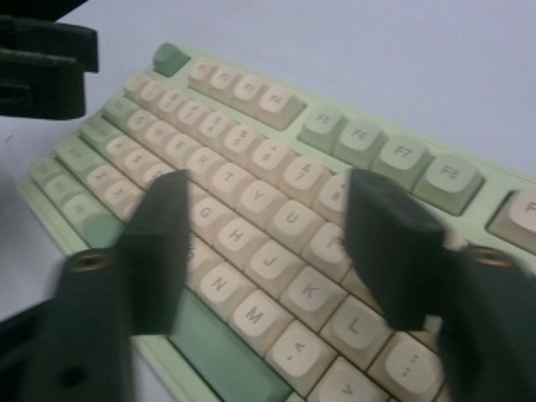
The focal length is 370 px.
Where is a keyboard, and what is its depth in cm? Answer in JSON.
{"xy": [283, 337], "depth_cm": 12.0}
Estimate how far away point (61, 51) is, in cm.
19.7
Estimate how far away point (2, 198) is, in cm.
24.3
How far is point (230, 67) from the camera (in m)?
0.200
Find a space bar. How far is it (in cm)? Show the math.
Location: (243, 381)
Edges: (205, 377), (241, 339)
Size in pixels = √((241 - 205)² + (377 - 339)²) = 52 px
Physical size ≈ 1.7 cm
Depth = focal length · physical size / size in pixels = 370 · 1.7 / 52 = 12.1 cm
